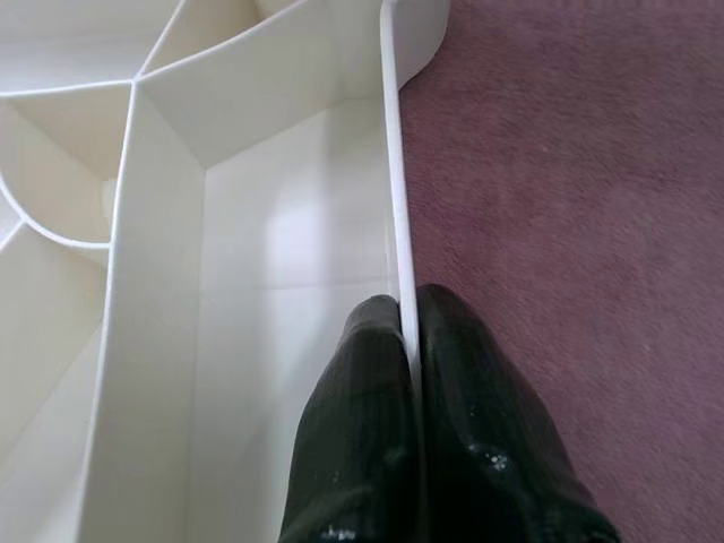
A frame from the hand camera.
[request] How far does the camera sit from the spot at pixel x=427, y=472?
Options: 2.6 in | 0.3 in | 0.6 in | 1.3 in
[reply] 2.6 in
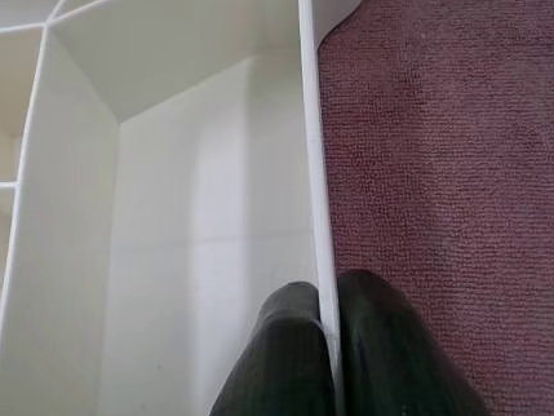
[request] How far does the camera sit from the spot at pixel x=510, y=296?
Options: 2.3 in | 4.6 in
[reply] 4.6 in
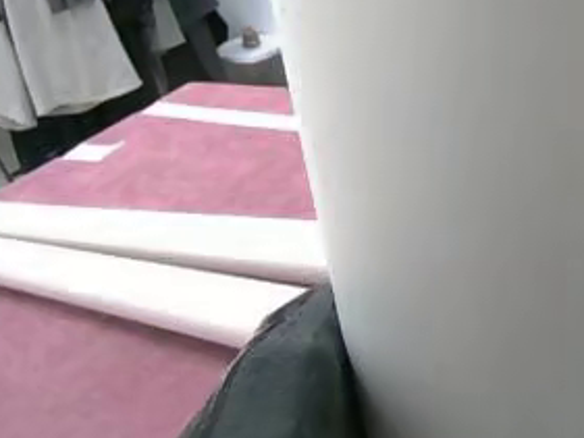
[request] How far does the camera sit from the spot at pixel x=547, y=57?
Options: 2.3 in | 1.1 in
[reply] 2.3 in
